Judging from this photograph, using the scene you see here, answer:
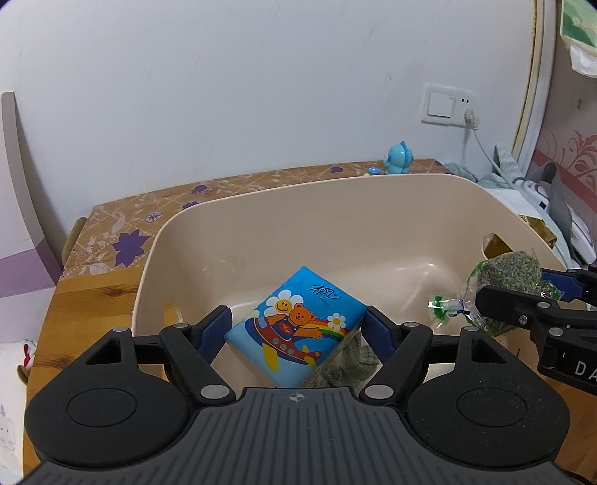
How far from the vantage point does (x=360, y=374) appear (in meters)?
0.18

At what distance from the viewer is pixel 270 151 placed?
18.95 inches

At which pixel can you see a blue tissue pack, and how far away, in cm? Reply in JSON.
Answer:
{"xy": [295, 328], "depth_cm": 13.0}

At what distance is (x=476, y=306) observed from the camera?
139mm

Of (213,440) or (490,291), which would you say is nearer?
(213,440)

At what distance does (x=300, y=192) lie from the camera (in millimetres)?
226

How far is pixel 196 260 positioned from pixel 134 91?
0.33m

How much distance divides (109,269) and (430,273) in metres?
0.41

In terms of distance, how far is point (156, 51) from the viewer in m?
0.31

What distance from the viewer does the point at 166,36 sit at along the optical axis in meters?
0.30

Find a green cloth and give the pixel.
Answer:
[347,366]

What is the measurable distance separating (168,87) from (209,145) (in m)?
0.13

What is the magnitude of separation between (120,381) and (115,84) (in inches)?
18.24

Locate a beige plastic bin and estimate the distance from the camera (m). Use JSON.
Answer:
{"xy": [336, 209], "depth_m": 0.246}

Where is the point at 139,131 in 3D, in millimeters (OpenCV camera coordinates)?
(-265, -189, 387)

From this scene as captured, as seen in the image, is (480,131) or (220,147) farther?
(480,131)

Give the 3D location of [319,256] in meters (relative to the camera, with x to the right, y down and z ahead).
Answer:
(0.022, 0.012, 0.274)

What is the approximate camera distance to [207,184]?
18.57 inches

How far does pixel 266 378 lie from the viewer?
0.379 feet

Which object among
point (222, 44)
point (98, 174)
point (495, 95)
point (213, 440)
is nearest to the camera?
point (213, 440)

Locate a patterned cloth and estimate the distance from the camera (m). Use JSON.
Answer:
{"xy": [123, 231], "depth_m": 0.375}
